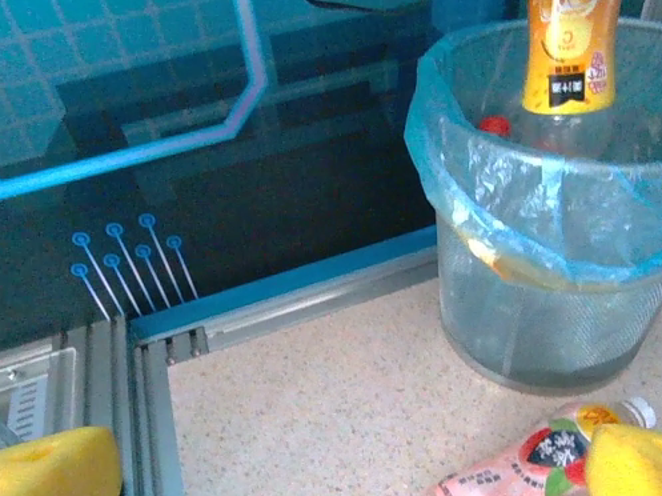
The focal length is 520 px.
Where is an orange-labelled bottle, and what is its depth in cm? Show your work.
Pixel: (570, 62)
Opposite edges: (528, 61), (614, 68)
Apparent size = √((614 − 528)² + (68 − 61)²) = 86 px
Actual size ≈ 5.6 cm
Depth = focal length × actual size / apparent size = 520 × 5.6 / 86 = 33.9 cm
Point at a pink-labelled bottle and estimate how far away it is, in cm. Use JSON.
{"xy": [521, 474], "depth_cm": 40.3}
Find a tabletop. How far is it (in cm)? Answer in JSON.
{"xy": [315, 400], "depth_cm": 53.9}
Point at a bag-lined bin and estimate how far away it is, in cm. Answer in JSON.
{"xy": [554, 294], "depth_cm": 38.9}
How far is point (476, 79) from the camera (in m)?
0.503
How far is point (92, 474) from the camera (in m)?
0.084
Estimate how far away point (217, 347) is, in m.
0.623
